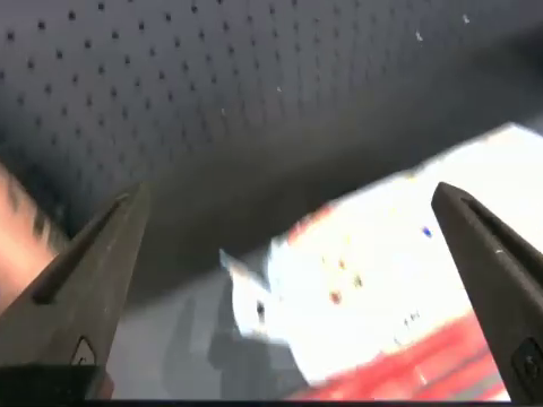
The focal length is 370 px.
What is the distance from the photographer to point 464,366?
0.286 m

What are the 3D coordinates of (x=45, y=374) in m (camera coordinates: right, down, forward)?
(-0.038, 0.029, 0.062)

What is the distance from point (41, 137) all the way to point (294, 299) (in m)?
0.322

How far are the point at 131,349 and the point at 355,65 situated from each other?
0.407 metres

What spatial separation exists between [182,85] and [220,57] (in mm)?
49

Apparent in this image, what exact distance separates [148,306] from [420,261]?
243 millimetres

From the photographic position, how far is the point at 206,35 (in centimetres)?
37.0

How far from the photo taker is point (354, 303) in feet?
0.679

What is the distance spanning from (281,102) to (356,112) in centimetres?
9.8

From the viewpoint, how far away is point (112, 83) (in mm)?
367

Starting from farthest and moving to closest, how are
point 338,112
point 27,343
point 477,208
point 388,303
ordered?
point 338,112 → point 388,303 → point 477,208 → point 27,343

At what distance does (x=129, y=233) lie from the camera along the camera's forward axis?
111mm

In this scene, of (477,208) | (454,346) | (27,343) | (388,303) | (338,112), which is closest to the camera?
(27,343)

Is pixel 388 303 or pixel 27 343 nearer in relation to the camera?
pixel 27 343

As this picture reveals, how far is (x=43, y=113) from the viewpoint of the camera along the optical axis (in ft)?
1.188

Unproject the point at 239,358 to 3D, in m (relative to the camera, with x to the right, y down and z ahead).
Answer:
(-0.027, 0.126, 0.299)

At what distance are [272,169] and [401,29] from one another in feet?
0.787

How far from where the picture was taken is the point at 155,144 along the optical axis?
1.423 feet

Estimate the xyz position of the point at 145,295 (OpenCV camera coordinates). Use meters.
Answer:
(-0.120, 0.087, 0.349)

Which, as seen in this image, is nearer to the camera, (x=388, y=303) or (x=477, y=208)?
(x=477, y=208)

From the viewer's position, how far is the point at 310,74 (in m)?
0.453

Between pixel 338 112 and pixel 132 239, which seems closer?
pixel 132 239

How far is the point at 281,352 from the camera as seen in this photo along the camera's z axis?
0.975 ft
